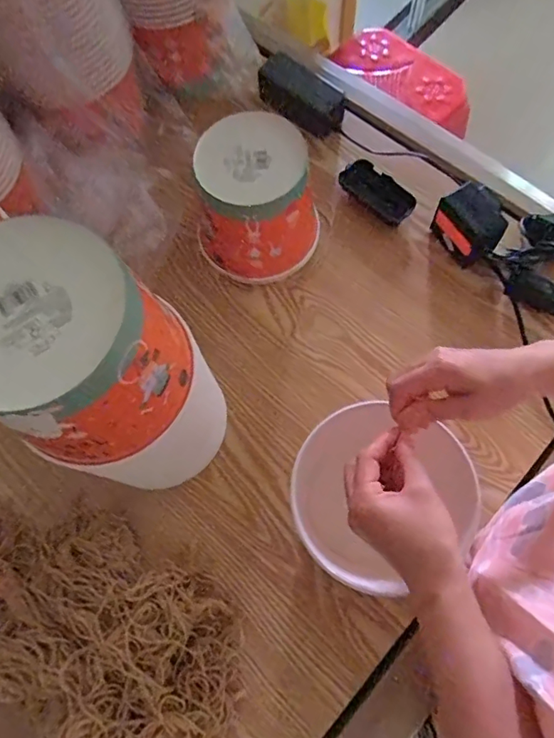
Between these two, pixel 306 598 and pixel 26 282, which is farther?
pixel 306 598

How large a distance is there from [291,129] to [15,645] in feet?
2.002

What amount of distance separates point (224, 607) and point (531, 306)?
1.678 feet

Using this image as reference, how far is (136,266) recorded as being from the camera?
0.635 metres

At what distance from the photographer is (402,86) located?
99.3 centimetres

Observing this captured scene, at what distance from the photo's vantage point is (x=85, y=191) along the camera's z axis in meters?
0.607

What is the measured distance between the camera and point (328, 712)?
1.627ft

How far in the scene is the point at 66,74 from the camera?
0.580 meters

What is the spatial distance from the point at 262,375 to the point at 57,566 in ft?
1.003

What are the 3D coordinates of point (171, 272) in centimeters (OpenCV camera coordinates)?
(-14.0, -12.8, 65.0)

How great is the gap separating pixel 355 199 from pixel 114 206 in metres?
0.320

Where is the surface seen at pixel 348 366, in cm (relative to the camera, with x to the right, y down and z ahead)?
(8.9, -0.4, 61.1)

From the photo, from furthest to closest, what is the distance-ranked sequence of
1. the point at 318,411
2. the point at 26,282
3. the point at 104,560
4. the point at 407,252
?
the point at 407,252 → the point at 318,411 → the point at 104,560 → the point at 26,282

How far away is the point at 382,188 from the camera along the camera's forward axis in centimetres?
67.9

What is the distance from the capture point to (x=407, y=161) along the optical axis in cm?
67.3

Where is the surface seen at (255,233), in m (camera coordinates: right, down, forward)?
(-0.025, -0.157, 0.568)

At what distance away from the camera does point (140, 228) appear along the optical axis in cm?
64.3

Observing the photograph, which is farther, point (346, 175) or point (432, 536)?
point (346, 175)

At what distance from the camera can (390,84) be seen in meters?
0.997

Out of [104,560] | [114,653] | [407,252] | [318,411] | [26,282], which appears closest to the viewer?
[26,282]

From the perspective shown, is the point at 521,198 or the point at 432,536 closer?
the point at 432,536

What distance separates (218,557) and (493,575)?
0.277 metres

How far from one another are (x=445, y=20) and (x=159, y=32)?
6.993 feet
